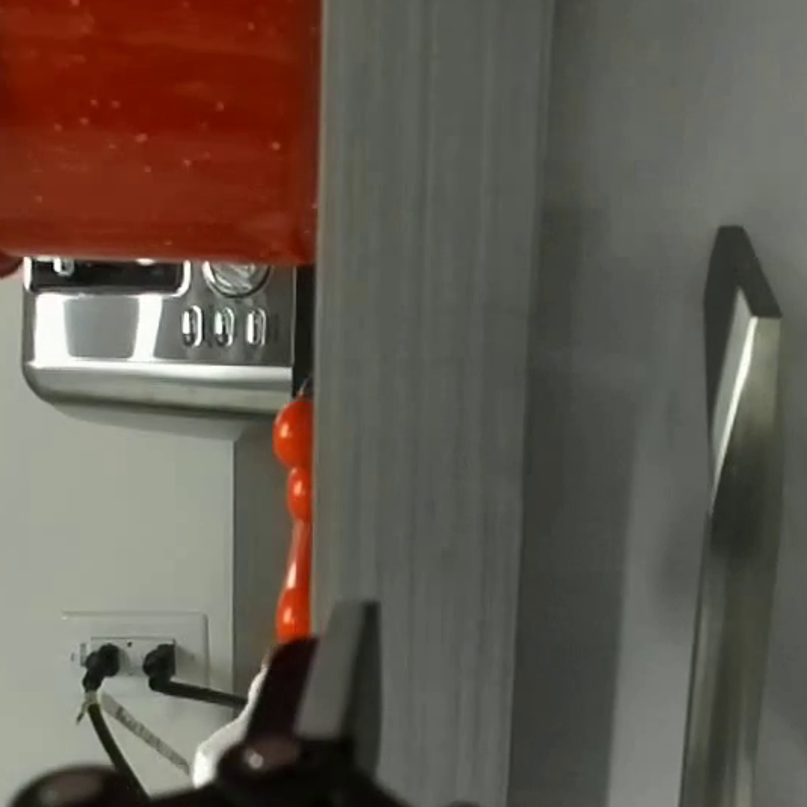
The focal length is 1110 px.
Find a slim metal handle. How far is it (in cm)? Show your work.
Position in the image: (738, 304)
Edge pixels: (702, 555), (778, 558)
Span in pixels = √((778 - 702)² + (558 - 555)²) = 76 px
True span ≈ 1.4 cm
Depth = focal length × true span / span in pixels = 1110 × 1.4 / 76 = 20.4 cm
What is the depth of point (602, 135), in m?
0.208
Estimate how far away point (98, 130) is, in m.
0.217
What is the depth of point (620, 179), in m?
0.211
